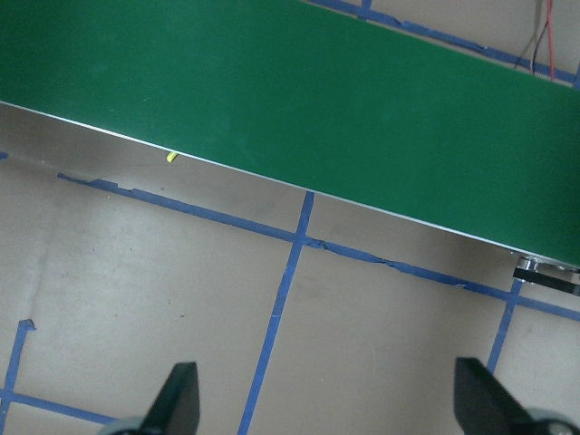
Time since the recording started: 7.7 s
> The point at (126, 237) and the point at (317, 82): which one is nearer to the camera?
the point at (317, 82)
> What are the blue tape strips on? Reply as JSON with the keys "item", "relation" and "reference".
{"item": "blue tape strips", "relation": "on", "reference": "floor"}
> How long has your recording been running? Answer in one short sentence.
The recording has been running for 7.7 s.
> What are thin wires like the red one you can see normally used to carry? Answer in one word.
Electricity
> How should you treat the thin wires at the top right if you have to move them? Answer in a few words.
Gently, without tugging them
